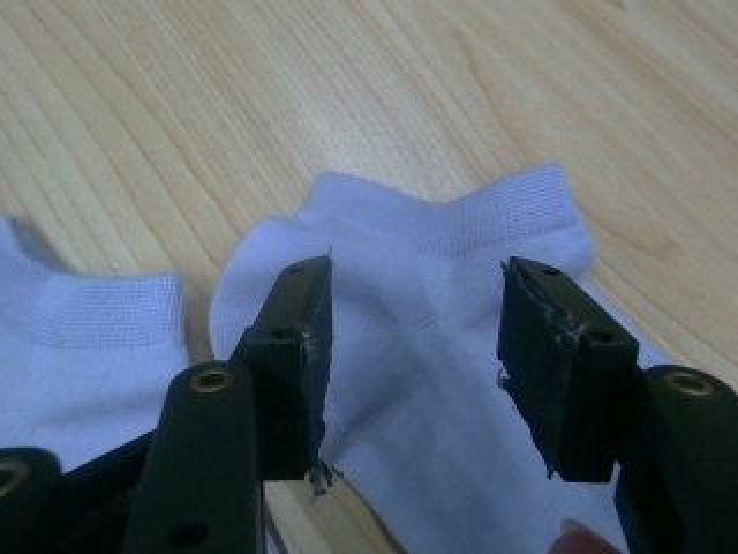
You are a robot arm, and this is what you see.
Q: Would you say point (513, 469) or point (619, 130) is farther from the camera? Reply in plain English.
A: The more distant is point (619, 130).
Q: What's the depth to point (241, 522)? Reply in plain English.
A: Approximately 4.7cm.
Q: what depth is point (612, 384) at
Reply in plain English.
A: Its depth is about 7.0cm.
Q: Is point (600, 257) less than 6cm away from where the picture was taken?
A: nope
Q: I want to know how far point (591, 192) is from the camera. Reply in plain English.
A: The camera is 15.0cm from point (591, 192).
